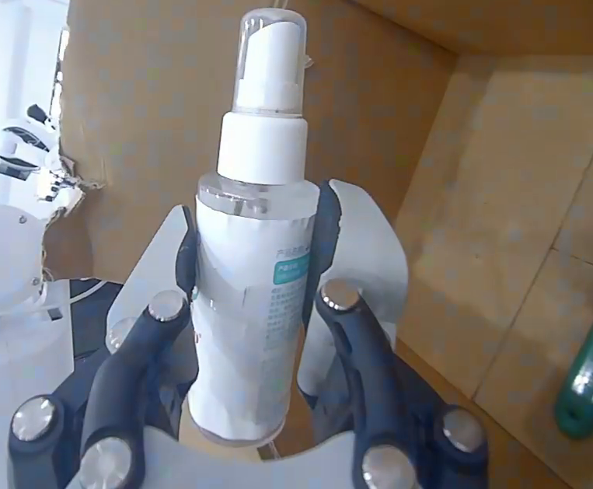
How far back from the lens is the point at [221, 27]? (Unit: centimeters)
21.7 cm
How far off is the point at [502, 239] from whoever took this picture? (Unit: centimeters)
25.2 cm
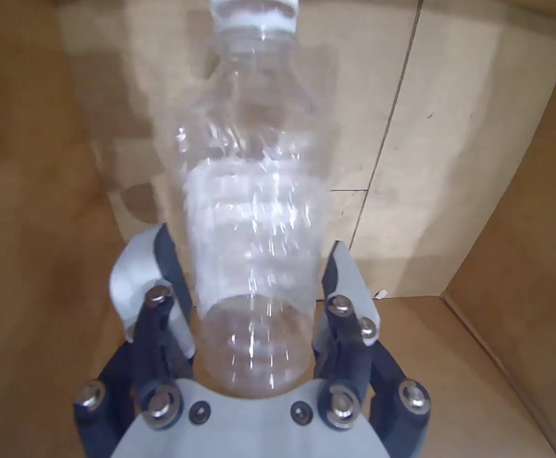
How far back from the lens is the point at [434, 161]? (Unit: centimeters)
16.7 cm
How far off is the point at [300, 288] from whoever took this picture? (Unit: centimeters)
9.8 cm
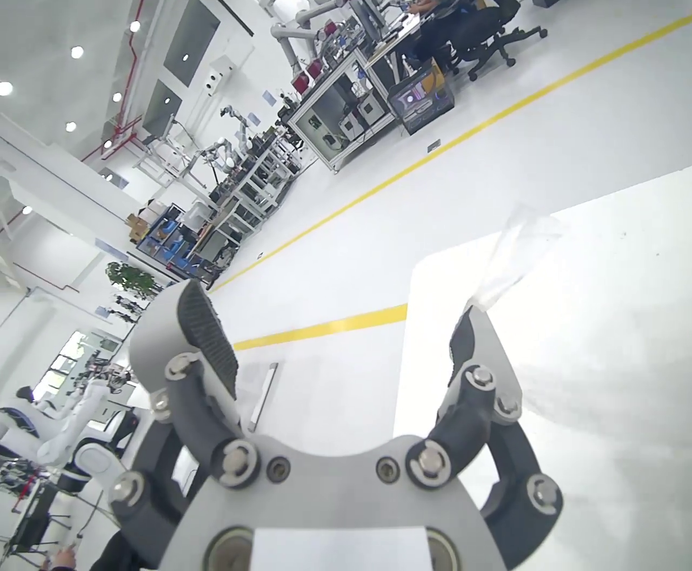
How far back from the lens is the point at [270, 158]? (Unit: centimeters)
504.0 cm
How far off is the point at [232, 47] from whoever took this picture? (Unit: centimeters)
489.2 cm
